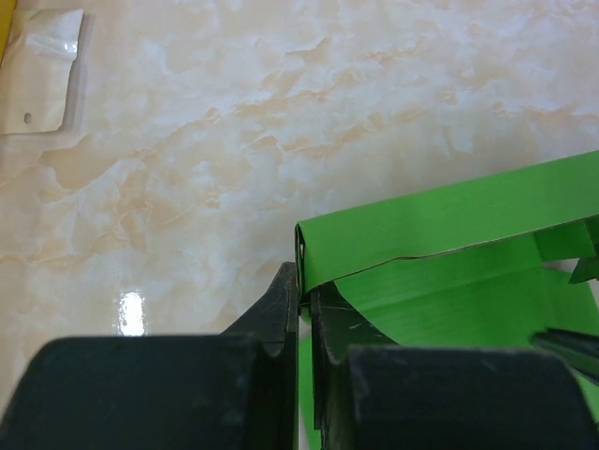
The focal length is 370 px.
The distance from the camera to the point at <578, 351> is 12.2 cm.
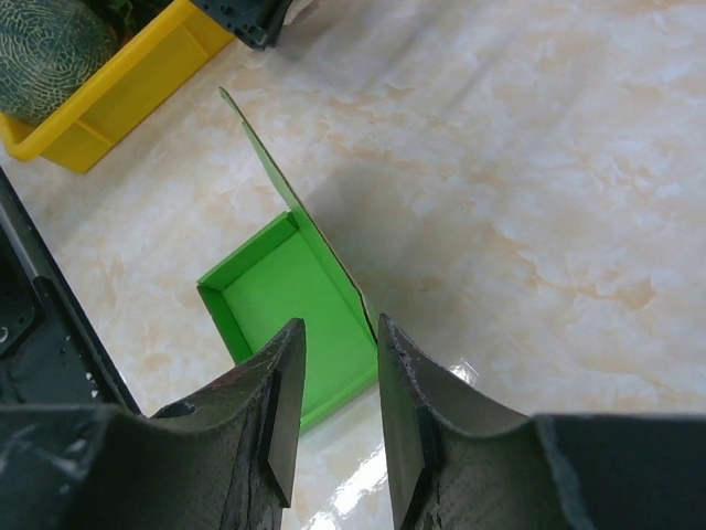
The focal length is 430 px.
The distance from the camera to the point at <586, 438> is 3.3 cm.
